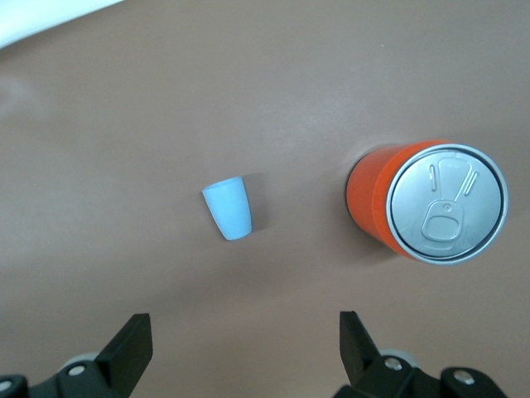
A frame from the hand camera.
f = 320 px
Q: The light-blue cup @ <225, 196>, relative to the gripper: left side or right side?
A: left
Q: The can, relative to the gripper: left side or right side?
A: right
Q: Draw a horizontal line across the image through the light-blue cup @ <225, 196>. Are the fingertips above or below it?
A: below
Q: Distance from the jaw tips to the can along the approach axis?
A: 283 millimetres
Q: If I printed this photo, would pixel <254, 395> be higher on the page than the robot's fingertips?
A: no
